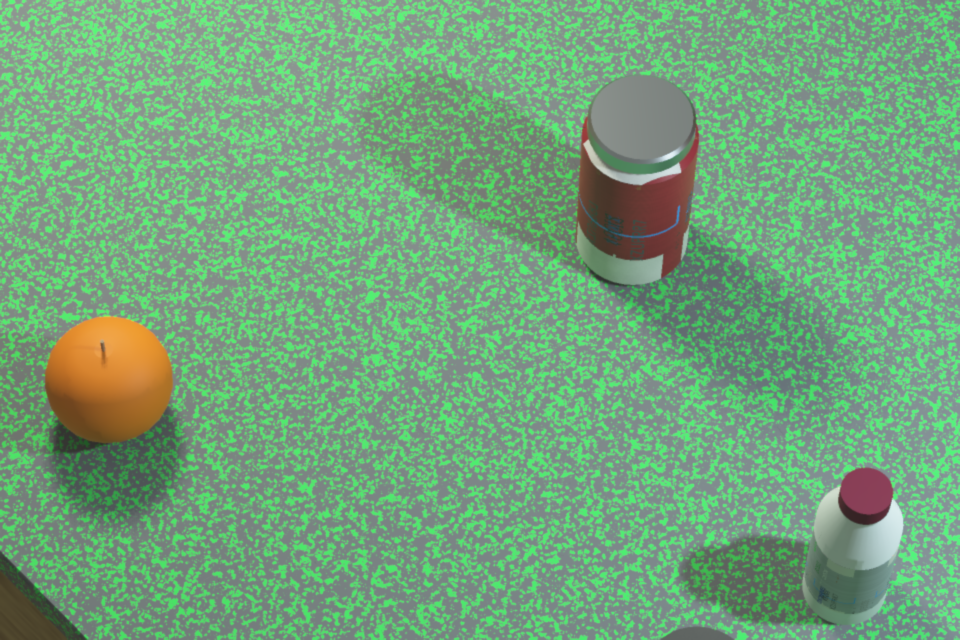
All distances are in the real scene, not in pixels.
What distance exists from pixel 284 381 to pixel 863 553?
38.6cm

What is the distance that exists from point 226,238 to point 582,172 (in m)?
0.24

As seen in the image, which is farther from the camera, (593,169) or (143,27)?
(143,27)

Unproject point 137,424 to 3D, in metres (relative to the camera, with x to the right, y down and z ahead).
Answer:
(-0.205, 0.063, 1.931)

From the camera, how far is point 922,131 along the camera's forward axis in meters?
2.09

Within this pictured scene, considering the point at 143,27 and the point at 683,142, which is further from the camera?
the point at 143,27

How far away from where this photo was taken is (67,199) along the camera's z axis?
6.761 feet

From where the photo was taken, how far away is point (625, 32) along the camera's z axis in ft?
7.00

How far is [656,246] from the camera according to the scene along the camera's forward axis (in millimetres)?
1989

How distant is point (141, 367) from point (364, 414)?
0.481 feet

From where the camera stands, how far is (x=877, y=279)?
203.4cm

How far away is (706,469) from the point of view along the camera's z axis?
6.440 feet

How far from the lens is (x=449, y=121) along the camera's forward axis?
2.09 m

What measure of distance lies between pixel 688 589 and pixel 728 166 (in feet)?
1.00

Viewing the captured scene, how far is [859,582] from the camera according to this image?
1.86 metres

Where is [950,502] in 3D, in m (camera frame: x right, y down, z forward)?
(0.285, 0.111, 1.952)
